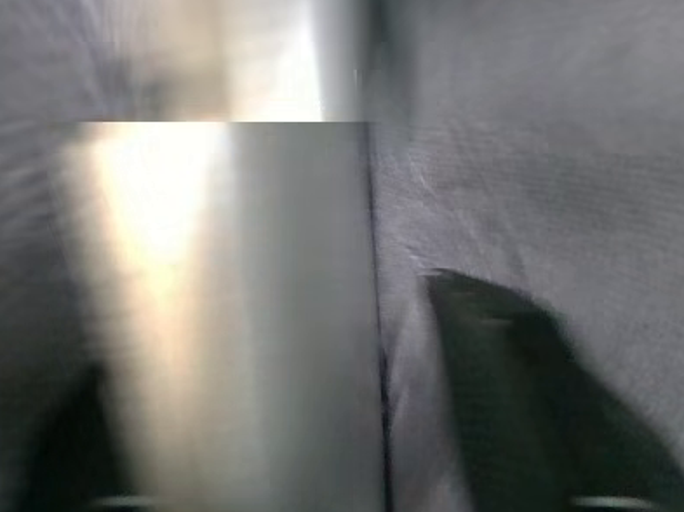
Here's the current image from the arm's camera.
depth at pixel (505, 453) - 7.1 centimetres
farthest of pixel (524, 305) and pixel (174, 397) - pixel (524, 305)
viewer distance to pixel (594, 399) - 7.2 centimetres
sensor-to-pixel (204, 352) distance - 6.1 centimetres
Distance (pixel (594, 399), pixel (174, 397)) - 4.2 centimetres
